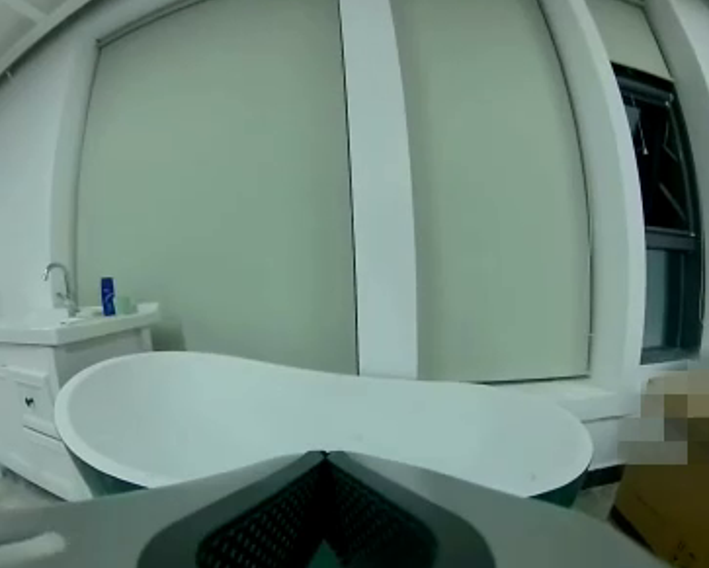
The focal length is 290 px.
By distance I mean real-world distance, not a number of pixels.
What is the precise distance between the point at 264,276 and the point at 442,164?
826mm

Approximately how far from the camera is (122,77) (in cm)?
125.4

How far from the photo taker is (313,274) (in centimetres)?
115.5

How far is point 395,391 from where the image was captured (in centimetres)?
96.7

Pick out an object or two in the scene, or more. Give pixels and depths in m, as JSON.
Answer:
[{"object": "tub", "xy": [317, 416], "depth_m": 0.958}]

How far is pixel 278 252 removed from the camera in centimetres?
116.4

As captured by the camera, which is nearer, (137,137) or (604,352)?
(604,352)

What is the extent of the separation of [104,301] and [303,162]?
100.2 cm

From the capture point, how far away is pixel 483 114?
1088 mm

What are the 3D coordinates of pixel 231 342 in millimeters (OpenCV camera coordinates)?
(-520, 244, 1166)

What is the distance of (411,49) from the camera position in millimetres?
1099

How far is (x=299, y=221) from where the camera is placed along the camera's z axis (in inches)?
45.74

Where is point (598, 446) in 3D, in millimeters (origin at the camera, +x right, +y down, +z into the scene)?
(886, 555, 799)

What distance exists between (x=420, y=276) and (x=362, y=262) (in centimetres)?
24.0

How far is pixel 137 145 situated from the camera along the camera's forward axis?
4.014 feet

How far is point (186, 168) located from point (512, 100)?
1.449 m

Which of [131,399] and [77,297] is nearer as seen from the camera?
[131,399]
